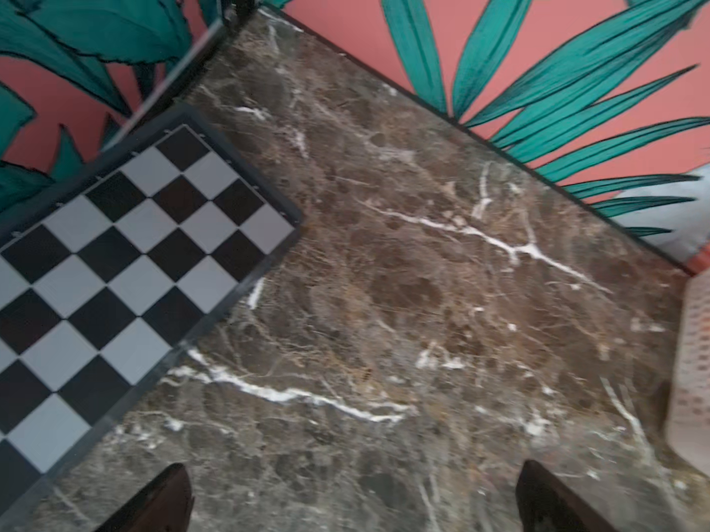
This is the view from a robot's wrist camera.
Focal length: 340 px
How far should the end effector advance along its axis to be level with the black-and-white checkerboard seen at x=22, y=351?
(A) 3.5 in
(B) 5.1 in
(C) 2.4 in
(A)
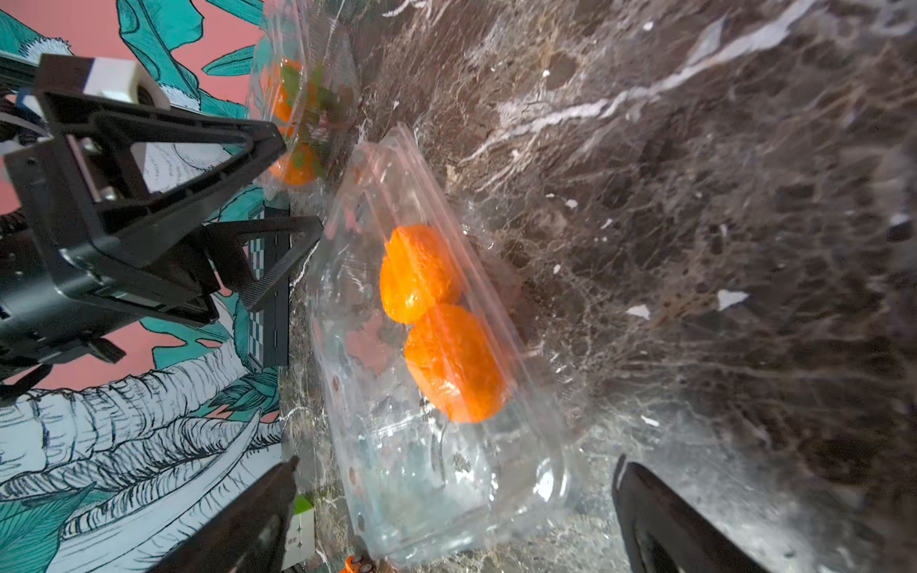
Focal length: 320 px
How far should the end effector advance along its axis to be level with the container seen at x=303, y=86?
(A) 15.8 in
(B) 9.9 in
(B)
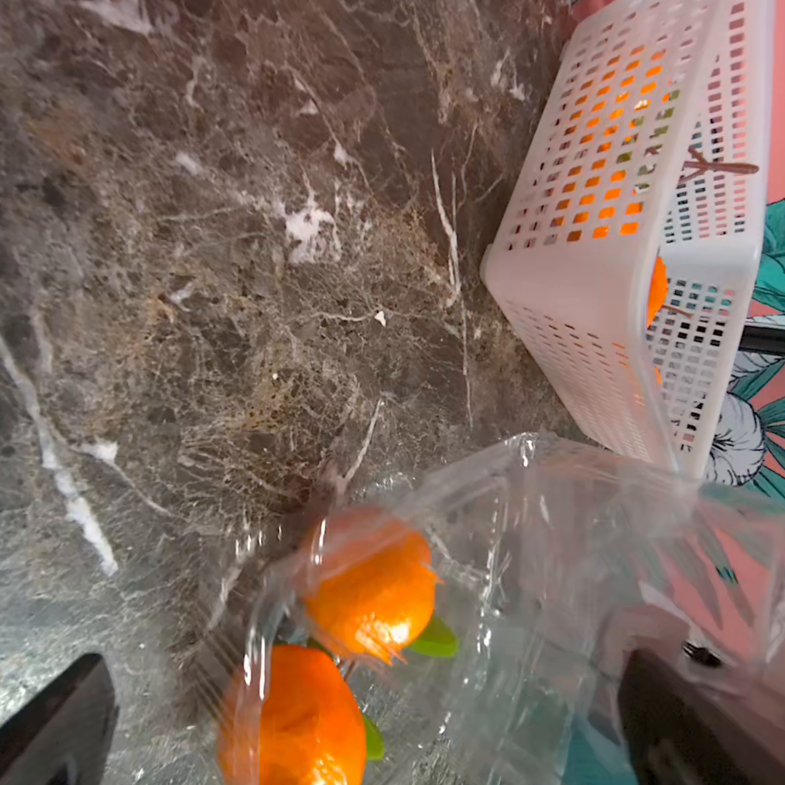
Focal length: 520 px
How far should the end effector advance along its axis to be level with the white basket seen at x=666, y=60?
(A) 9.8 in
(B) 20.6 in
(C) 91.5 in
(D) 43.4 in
(A)
